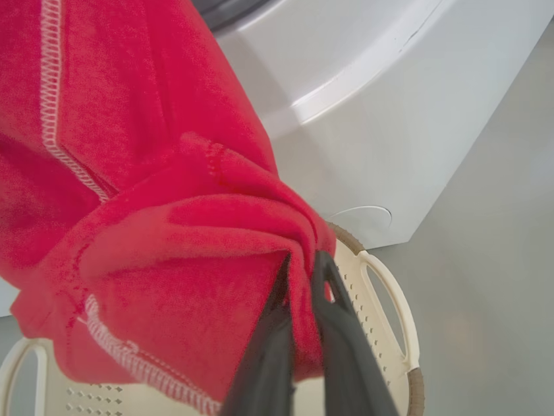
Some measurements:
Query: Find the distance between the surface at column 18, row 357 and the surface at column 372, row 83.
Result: From the surface at column 18, row 357 to the surface at column 372, row 83 it is 32.2 centimetres.
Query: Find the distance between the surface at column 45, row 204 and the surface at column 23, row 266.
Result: From the surface at column 45, row 204 to the surface at column 23, row 266 it is 3.4 centimetres.
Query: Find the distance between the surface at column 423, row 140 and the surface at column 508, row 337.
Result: From the surface at column 423, row 140 to the surface at column 508, row 337 it is 32.1 centimetres.
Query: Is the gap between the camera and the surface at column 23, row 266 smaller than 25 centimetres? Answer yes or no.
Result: yes
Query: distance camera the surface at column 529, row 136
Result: From the lens, the surface at column 529, row 136 is about 65.9 centimetres away.
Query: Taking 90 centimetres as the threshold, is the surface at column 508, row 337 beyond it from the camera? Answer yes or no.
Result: no
